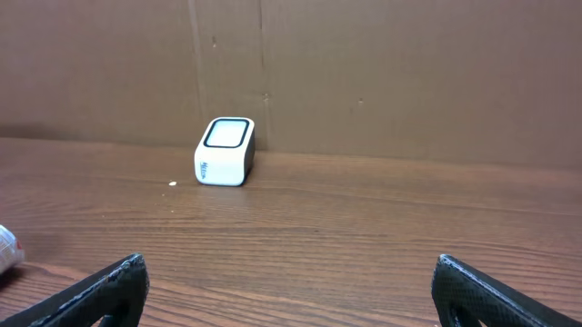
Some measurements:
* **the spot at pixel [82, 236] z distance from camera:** 40.0 cm
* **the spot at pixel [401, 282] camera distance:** 32.1 cm
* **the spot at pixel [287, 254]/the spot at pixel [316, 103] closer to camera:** the spot at pixel [287, 254]
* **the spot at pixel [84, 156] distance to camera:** 65.4 cm
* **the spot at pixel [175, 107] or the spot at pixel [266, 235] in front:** the spot at pixel [266, 235]
